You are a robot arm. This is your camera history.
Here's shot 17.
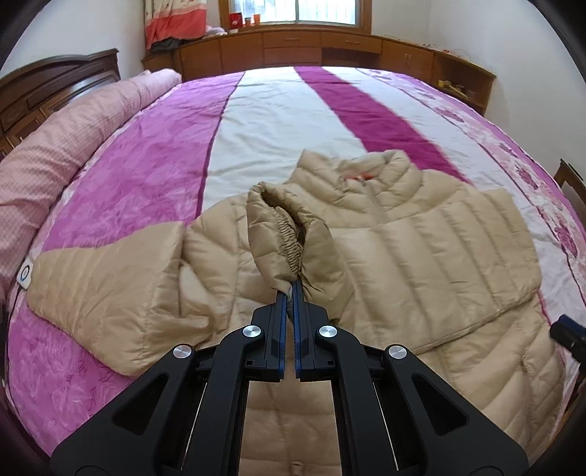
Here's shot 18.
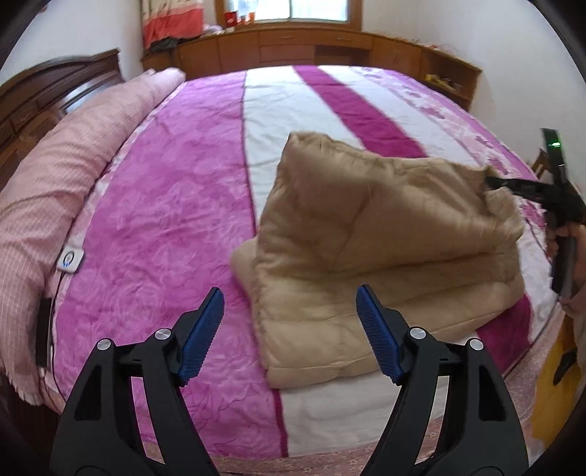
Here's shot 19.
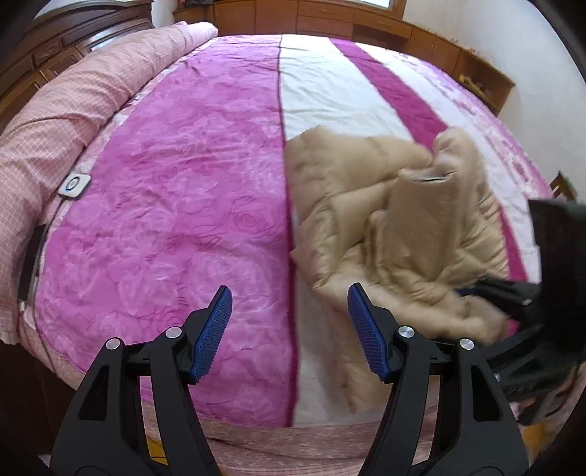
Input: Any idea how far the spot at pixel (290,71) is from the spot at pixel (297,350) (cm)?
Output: 69.4 centimeters
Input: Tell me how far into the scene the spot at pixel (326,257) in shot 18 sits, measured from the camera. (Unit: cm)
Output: 23.2 centimeters
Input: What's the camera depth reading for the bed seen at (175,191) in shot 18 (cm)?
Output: 42.8 centimeters
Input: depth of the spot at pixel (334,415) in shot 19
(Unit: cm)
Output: 16.1 centimeters
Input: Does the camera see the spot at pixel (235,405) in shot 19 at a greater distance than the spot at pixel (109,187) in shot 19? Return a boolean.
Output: False
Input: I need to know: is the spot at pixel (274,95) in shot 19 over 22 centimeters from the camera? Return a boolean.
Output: True
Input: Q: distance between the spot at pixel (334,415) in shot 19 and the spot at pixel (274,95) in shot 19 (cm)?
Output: 58.6 centimeters
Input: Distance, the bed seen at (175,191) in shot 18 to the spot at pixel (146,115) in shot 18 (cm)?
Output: 70.8 centimeters
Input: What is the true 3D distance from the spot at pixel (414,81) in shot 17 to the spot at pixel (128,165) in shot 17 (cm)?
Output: 145.3 centimeters
